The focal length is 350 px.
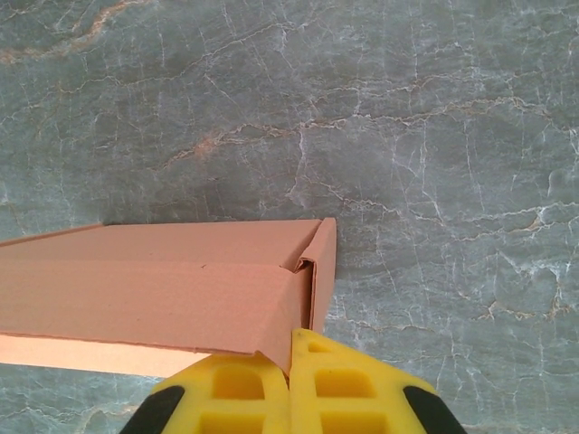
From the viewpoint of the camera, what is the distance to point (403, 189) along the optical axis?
203mm

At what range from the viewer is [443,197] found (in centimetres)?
19.9

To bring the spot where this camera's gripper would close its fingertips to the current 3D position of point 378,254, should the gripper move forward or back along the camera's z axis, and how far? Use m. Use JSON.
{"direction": "forward", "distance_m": 0.112}

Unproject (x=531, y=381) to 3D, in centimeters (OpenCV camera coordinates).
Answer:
(13.1, 9.2, 19.3)

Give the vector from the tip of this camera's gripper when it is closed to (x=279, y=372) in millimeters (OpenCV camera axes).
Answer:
(-3, -4, -25)

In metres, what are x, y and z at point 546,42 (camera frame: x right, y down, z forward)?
(0.136, -0.092, 0.188)

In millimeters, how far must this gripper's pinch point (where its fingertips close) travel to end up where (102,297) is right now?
53

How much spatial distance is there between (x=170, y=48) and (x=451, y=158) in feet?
0.61

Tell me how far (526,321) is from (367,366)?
0.17 m

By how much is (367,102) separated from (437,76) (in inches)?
1.60

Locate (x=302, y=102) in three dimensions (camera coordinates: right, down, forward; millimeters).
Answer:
(6, -67, 212)

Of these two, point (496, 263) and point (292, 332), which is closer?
point (292, 332)

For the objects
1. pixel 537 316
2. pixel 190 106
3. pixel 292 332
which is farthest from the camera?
pixel 190 106

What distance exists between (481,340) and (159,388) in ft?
0.62

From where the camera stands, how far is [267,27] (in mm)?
215

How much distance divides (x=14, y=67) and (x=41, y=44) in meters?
0.03

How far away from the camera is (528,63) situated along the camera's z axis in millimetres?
190

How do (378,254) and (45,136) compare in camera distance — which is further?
(45,136)

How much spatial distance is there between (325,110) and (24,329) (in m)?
0.17

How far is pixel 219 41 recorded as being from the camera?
220mm

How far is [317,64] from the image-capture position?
0.689 feet

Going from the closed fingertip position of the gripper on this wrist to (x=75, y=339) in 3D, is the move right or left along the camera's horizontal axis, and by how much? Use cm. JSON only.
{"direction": "left", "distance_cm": 5.0}

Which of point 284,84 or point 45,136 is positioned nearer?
point 284,84

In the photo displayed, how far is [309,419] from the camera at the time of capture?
0.179 ft

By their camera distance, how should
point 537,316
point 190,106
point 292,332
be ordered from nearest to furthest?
point 292,332 → point 537,316 → point 190,106

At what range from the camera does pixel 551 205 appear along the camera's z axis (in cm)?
18.9

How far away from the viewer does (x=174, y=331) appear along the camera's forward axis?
0.255 feet
